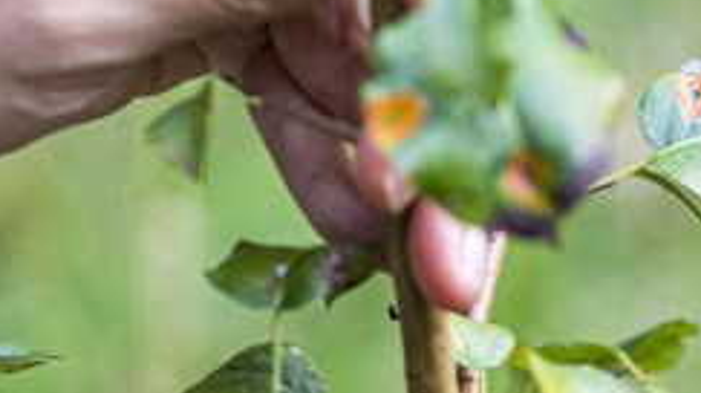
How much jaw opening does the spotted diseased leaf seen at (491, 105) require? Measure in millimeters. A rough figure will do.
=> 47mm.
Estimate depth: the spotted diseased leaf seen at (491, 105). Measure in millimeters. A rough figure will do.
=> 676mm.
